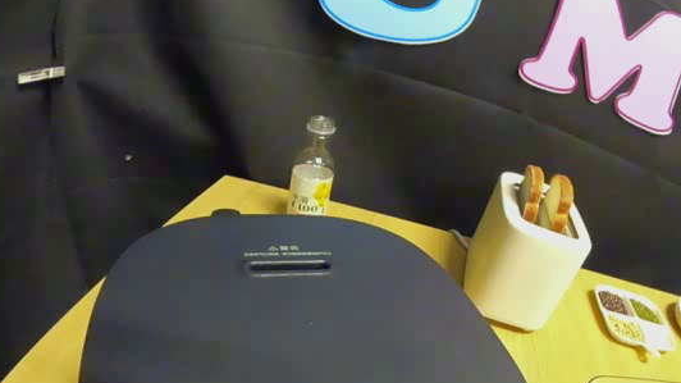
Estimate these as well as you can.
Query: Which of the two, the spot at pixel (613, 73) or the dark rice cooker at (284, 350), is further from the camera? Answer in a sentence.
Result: Of the spot at pixel (613, 73) and the dark rice cooker at (284, 350), the one sitting further away is the spot at pixel (613, 73).
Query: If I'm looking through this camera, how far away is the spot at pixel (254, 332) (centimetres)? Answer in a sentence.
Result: Relative to the camera, the spot at pixel (254, 332) sits at a depth of 18.0 centimetres.
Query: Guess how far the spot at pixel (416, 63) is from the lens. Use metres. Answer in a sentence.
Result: From the lens, the spot at pixel (416, 63) is about 0.641 metres away.
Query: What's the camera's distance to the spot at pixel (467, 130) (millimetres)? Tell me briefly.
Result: The spot at pixel (467, 130) sits 662 millimetres from the camera.
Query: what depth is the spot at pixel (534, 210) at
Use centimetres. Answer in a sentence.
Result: Looking through the camera, the spot at pixel (534, 210) is about 48.4 centimetres away.
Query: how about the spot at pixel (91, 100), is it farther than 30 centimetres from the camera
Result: Yes
